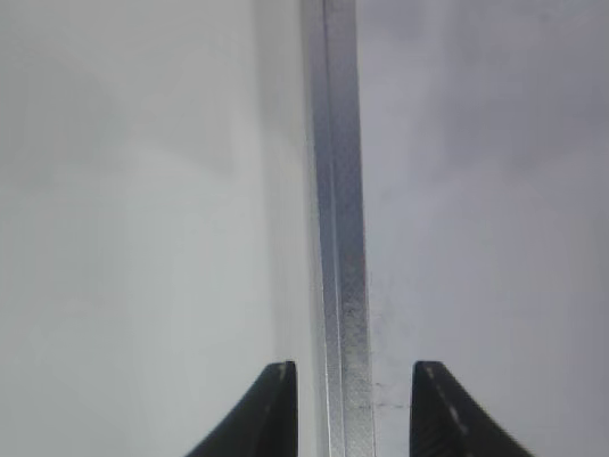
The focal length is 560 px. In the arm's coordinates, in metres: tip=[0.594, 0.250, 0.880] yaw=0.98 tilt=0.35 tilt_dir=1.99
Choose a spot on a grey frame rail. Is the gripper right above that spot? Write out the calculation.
Grey frame rail: pixel (343, 285)
Spot straight below the gripper: (310, 339)
Offset right in the image ~ 0.012 m
Offset up in the image ~ 0.019 m
Image right, in the arm's axes = (cos(yaw), sin(yaw)) = (cos(0.98), sin(0.98)) = (0.557, 0.830)
Image up, in the arm's axes = (-sin(yaw), cos(yaw)) = (-0.830, 0.557)
Move = offset right * image right + offset up * image up = 0.012 * (0.557, 0.830) + 0.019 * (-0.830, 0.557) = (-0.009, 0.021) m
Target = tip + move = (0.594, 0.250) + (-0.009, 0.021) = (0.585, 0.271) m
Distance to move = sqrt((-0.009)**2 + 0.021**2) = 0.023 m
Lined up (within 0.02 m)? 0.023 >= 0.02, so no
